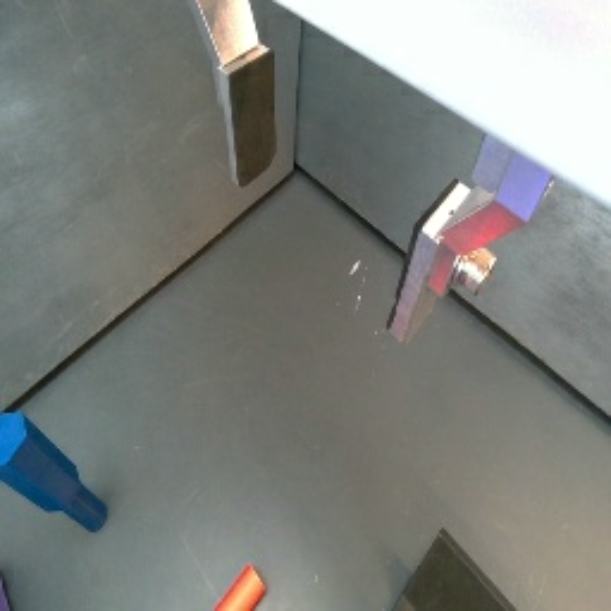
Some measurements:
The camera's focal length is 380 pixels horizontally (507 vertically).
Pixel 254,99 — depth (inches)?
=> 5.3 in
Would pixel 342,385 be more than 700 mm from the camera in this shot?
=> No
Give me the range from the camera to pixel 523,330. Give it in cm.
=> 29.7 cm
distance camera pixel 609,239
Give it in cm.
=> 26.0 cm
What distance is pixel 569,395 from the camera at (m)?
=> 0.287 m
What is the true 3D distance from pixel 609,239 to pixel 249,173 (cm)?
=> 26.1 cm
